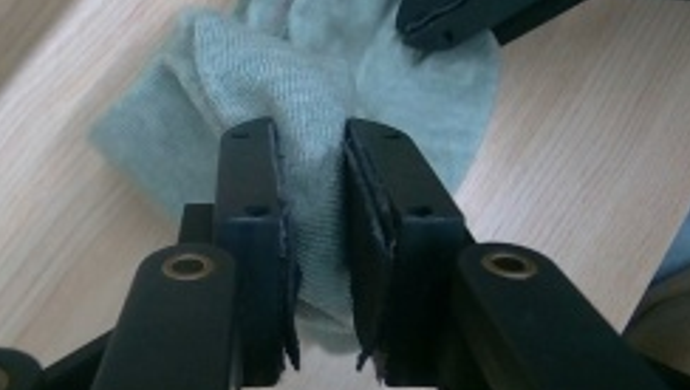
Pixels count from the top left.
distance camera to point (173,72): 5 inches.
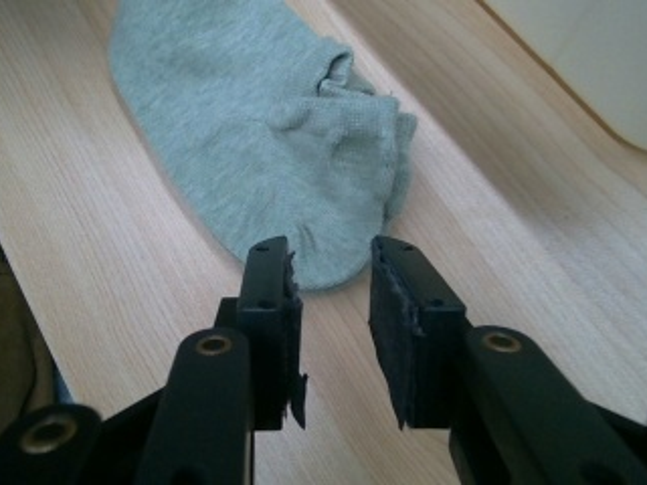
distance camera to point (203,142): 7 inches.
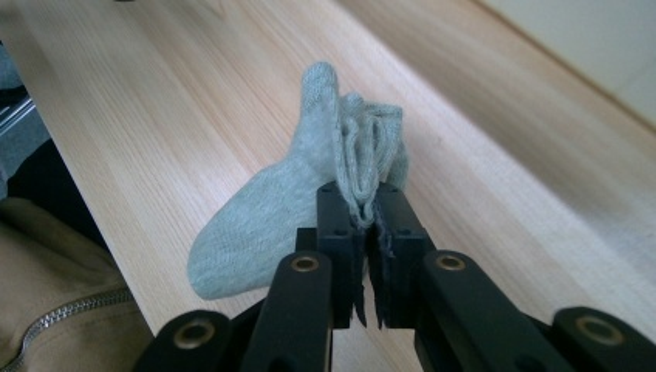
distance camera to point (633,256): 5 inches.
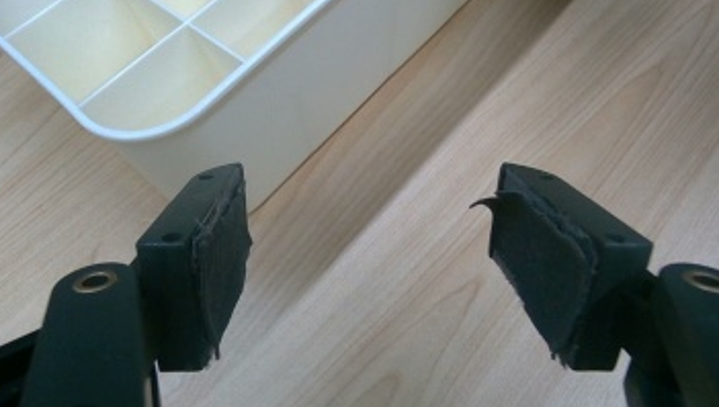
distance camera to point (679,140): 8 inches.
